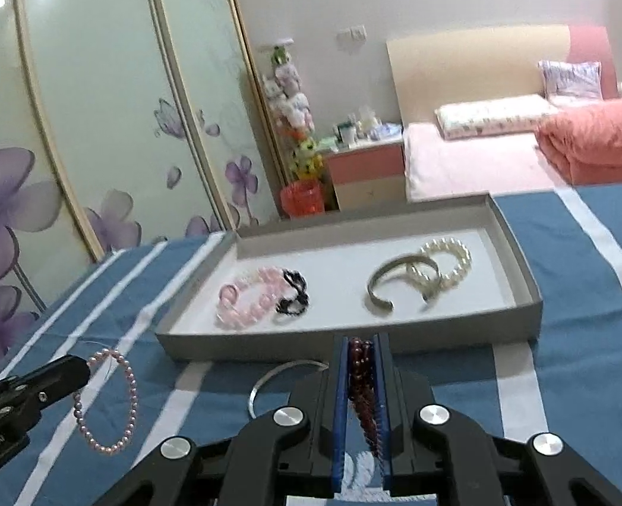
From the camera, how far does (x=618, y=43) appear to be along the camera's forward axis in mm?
1456

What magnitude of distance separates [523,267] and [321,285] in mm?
197

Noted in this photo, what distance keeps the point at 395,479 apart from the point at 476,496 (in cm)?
1.8

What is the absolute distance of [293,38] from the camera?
207.4 cm

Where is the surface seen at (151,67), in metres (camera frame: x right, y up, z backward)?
(-0.724, 0.797, -1.354)

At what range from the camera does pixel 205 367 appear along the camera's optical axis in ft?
1.02

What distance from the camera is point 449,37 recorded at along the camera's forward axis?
5.877 feet

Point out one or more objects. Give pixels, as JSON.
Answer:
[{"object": "dark red bead bracelet", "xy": [362, 384]}]

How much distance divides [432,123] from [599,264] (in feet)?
6.63

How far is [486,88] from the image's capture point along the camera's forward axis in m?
1.86

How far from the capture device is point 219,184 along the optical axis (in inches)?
70.55

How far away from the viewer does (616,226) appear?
11.66 inches

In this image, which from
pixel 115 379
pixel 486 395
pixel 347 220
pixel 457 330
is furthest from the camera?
pixel 347 220

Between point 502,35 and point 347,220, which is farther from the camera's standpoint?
point 502,35

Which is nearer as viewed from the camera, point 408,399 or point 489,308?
point 408,399

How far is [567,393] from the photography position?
0.18m

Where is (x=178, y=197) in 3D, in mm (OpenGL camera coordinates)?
(-585, 238, -1524)

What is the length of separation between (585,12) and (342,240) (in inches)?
96.96
